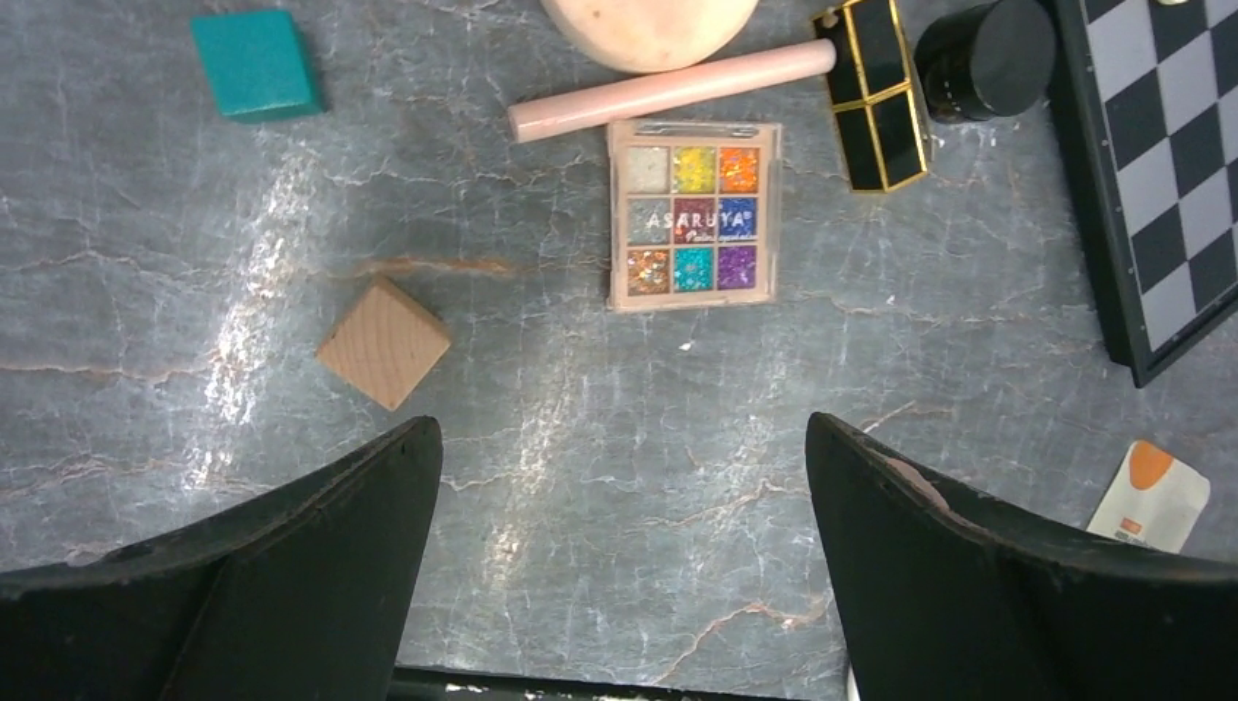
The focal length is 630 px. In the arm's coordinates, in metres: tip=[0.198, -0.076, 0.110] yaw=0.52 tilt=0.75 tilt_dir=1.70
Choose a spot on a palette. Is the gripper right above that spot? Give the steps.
Palette: at (694, 168)
Going straight down, the gripper lands at: (533, 351)
Offset right in the picture ≈ 0.063 m
Offset up in the picture ≈ 0.069 m
Picture right, in the arm's axes = (cos(yaw), sin(yaw)) = (cos(0.52), sin(0.52)) = (0.868, 0.497)
Picture up, in the arm's axes = (-sin(yaw), cos(yaw)) = (-0.497, 0.868)
Move = offset right × picture right + offset up × picture up = 0.063 × (0.868, 0.497) + 0.069 × (-0.497, 0.868) = (0.020, 0.091) m
New position = tip + move = (0.198, -0.076) + (0.020, 0.091) = (0.218, 0.015) m
Distance to move = √(0.020² + 0.091²) = 0.093 m
Lined up (within 0.02 m)? 0.093 ≥ 0.02, so no
